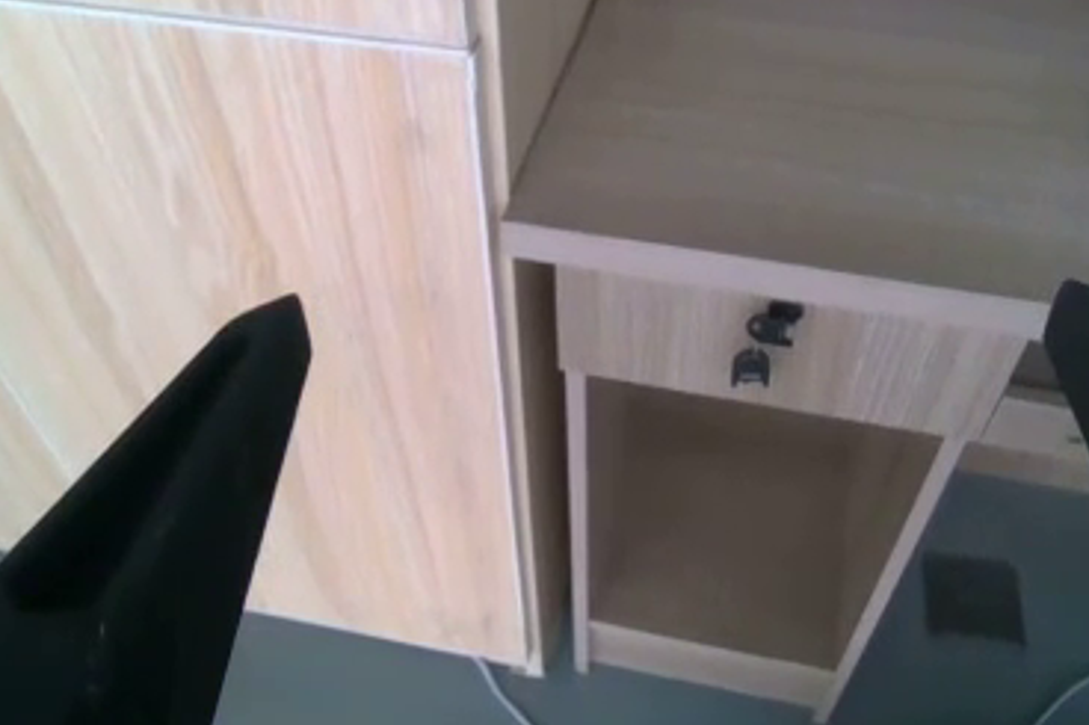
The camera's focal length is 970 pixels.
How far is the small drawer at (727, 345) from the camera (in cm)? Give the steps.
True size ≈ 28.8 cm
Opposite edges: (559, 320), (1001, 388)
Size in pixels = √((1001 − 559)² + (388 − 320)²) = 447 px
Distance = focal length × true size / size in pixels = 970 × 28.8 / 447 = 62.5 cm
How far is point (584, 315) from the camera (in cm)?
64.4
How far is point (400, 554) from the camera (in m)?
0.965
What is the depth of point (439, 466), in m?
0.817
